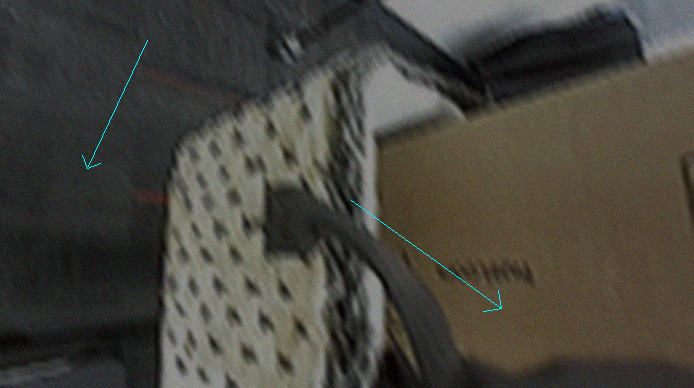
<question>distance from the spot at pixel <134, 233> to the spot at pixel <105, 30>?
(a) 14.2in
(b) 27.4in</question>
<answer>a</answer>
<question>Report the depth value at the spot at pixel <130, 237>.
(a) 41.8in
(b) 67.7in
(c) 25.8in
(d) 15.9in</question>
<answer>c</answer>
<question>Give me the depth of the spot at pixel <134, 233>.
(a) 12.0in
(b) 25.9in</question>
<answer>b</answer>
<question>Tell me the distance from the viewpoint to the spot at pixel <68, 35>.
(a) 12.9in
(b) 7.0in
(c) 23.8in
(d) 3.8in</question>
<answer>c</answer>
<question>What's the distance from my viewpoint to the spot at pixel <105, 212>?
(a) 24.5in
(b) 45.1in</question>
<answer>a</answer>
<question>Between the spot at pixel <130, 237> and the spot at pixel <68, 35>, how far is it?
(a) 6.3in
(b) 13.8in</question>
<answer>b</answer>
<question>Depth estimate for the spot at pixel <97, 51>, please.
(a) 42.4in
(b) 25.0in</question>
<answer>b</answer>
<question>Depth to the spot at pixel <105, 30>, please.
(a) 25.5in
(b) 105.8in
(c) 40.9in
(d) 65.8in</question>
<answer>a</answer>
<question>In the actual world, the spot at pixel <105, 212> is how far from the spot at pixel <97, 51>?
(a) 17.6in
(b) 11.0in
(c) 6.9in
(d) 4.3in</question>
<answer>b</answer>
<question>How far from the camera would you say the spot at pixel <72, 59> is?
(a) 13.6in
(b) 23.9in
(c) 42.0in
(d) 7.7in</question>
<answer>b</answer>
